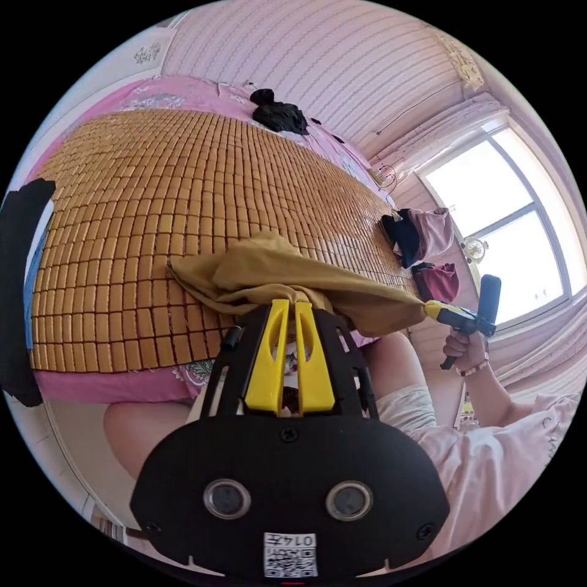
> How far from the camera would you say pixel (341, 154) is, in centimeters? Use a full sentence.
Pixel (341, 154) is at a depth of 97 cm.
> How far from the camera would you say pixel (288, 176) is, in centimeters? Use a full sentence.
Pixel (288, 176) is at a depth of 46 cm.
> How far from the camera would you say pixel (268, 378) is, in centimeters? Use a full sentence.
Pixel (268, 378) is at a depth of 7 cm.
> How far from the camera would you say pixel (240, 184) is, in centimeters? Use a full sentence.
Pixel (240, 184) is at a depth of 34 cm.
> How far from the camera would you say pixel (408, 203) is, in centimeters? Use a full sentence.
Pixel (408, 203) is at a depth of 161 cm.
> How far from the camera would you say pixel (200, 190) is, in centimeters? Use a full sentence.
Pixel (200, 190) is at a depth of 28 cm.
